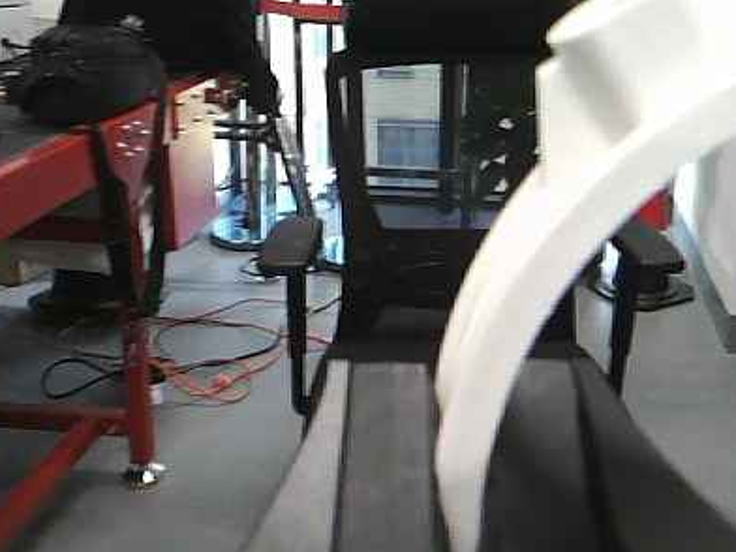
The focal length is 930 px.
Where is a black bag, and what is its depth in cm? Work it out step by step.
Position in the image: (83, 68)
Edge pixels: (7, 89), (157, 57)
Apparent size = √((157 − 7)² + (89 − 57)²) = 153 px
Physical size ≈ 27.5 cm
Distance = focal length × physical size ÷ apparent size = 930 × 27.5 ÷ 153 = 167.2 cm
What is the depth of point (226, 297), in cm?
272.9
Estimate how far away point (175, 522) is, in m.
1.780
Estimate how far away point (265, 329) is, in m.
2.538
